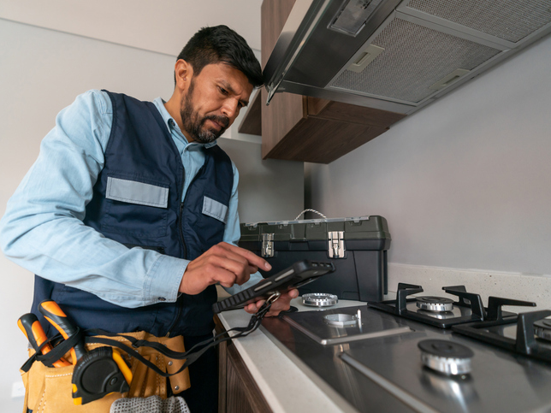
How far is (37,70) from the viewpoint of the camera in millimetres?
1616

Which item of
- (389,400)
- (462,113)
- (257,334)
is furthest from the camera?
(462,113)

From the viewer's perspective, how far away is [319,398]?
0.29m

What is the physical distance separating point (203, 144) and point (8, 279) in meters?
1.48

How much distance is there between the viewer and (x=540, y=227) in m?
0.59

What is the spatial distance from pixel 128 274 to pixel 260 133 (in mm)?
1481

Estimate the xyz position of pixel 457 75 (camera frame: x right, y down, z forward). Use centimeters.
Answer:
(50, -36, 71)

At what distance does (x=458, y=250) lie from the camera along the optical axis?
2.54 ft

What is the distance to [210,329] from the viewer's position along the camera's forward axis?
2.91 feet

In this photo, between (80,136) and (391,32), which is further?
(80,136)

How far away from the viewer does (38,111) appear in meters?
1.59

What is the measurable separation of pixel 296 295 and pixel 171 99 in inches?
32.7

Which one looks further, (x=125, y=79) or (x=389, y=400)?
(x=125, y=79)

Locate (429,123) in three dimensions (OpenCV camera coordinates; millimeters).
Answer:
(539, -289, 893)

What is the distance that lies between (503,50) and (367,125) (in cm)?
47

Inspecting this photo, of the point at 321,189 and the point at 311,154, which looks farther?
the point at 321,189

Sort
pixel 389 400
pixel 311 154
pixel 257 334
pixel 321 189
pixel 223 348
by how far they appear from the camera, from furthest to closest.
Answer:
pixel 321 189 > pixel 311 154 > pixel 223 348 > pixel 257 334 > pixel 389 400

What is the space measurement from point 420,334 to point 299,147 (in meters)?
0.99

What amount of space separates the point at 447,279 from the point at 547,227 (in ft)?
0.88

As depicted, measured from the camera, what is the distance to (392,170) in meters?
1.06

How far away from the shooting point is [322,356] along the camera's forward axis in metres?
0.38

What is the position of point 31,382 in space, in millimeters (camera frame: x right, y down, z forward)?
(-510, 368, 547)

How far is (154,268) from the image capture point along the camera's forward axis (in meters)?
0.55
